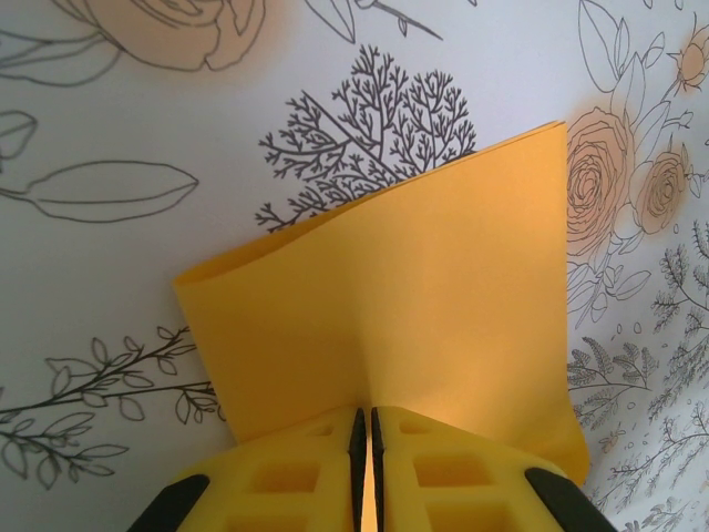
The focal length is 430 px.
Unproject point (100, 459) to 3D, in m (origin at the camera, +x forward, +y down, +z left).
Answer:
(0.067, 0.030, 0.041)

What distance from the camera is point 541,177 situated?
103 millimetres

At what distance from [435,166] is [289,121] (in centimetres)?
3.2

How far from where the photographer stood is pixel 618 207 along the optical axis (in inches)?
4.95

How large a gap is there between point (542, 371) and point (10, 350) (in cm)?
12.3

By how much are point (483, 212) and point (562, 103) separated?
0.034 meters

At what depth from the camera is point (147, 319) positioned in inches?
2.57

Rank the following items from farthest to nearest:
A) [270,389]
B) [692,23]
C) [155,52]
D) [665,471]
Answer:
[665,471]
[692,23]
[270,389]
[155,52]

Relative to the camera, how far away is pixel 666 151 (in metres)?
0.131

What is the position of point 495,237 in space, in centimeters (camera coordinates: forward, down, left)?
(9.9, -0.7, -3.2)

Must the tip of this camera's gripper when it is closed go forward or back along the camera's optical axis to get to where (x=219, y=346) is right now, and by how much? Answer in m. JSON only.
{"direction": "back", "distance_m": 0.022}

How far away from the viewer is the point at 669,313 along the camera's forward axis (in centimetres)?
16.4

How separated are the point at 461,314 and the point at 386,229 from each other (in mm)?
31

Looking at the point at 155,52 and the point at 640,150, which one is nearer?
the point at 155,52

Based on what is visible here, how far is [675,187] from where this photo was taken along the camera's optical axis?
5.52 inches

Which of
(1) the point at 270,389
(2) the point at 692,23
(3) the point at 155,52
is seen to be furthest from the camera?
(2) the point at 692,23

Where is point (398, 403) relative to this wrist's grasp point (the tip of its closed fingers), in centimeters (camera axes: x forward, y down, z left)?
(0.4, -0.3, -0.7)

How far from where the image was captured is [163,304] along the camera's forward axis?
0.216 ft

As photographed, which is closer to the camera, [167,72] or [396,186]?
[167,72]

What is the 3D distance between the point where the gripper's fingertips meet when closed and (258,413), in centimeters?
2.6

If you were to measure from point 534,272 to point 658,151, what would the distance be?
0.061 meters

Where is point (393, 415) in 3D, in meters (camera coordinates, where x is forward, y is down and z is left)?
(0.084, 0.029, -0.007)

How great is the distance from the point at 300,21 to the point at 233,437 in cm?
7.1

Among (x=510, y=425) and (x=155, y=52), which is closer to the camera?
(x=155, y=52)

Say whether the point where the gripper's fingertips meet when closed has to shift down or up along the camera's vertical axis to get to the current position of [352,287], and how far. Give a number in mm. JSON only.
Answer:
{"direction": "up", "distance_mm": 30}

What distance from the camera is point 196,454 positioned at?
2.98 inches

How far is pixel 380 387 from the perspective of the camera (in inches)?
3.65
